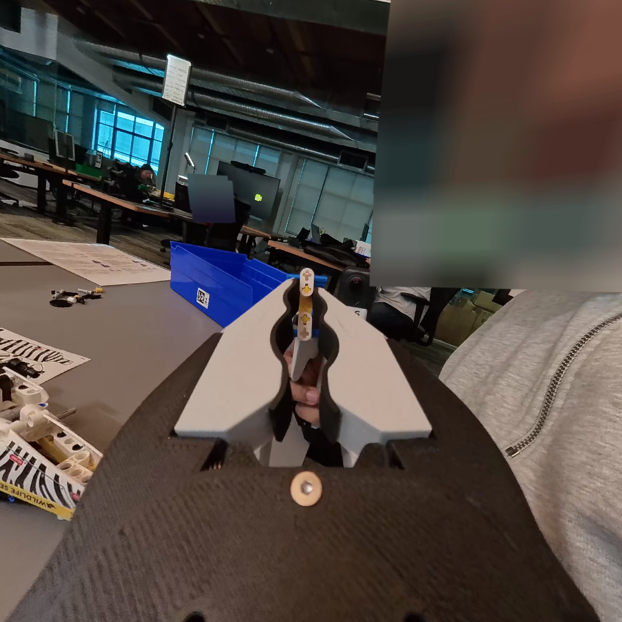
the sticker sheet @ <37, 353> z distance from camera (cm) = 27.8
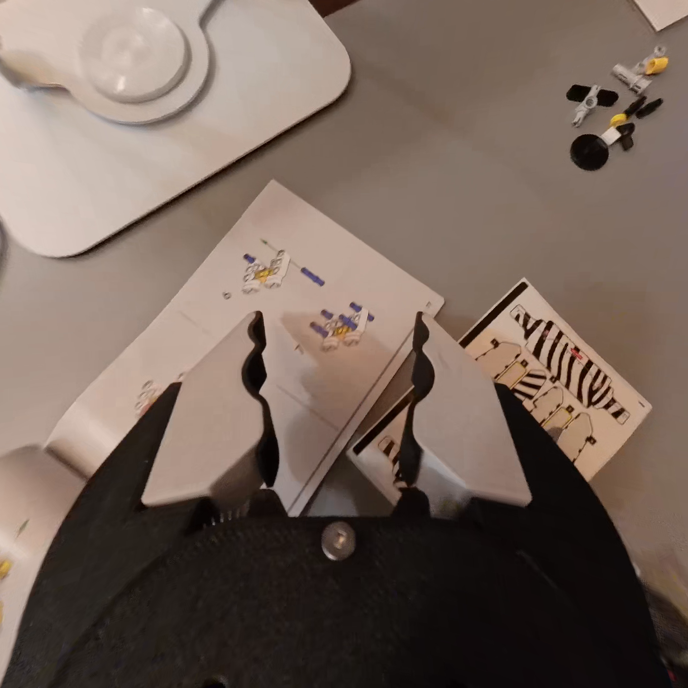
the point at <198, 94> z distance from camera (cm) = 17.7
